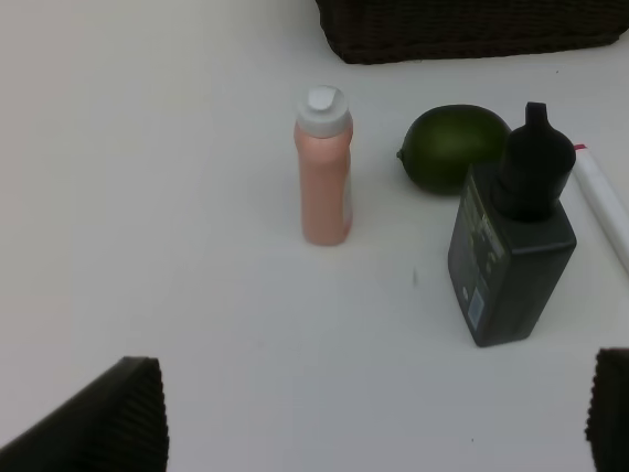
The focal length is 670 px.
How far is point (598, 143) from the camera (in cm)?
49.6
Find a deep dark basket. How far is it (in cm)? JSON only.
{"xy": [395, 2], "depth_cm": 48.3}
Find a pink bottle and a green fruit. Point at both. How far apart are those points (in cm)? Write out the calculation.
Pink bottle: at (324, 124), depth ≈ 35.1 cm
Green fruit: at (452, 138), depth ≈ 43.2 cm
Offset across the image ≈ 7.9 cm
Depth offset = 43.2 - 35.1 = 8.1 cm
Total distance = √(offset across the image² + depth offset²) = √(7.9² + 8.1²) = 11.3 cm
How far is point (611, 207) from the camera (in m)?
0.444
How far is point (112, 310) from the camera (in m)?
0.407
